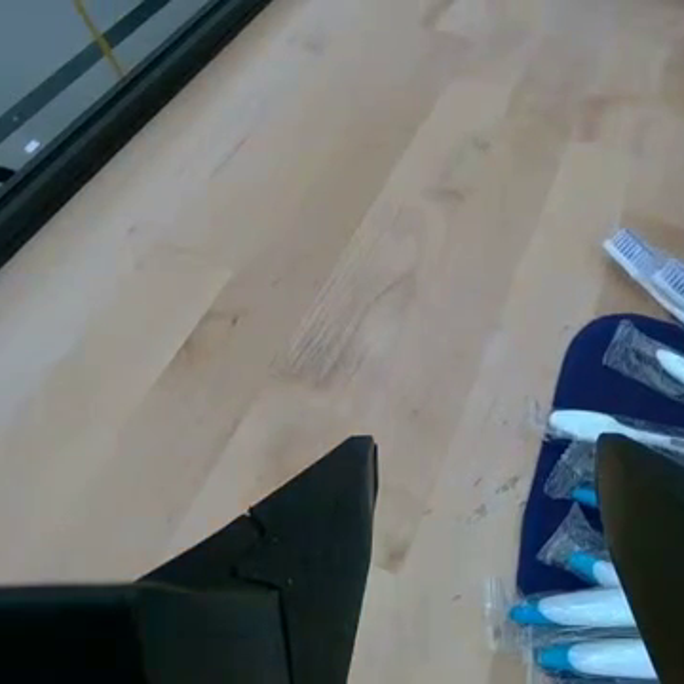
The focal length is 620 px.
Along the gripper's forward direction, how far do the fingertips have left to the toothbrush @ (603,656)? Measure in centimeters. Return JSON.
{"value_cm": 8}

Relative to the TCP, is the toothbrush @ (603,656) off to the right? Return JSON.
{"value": true}

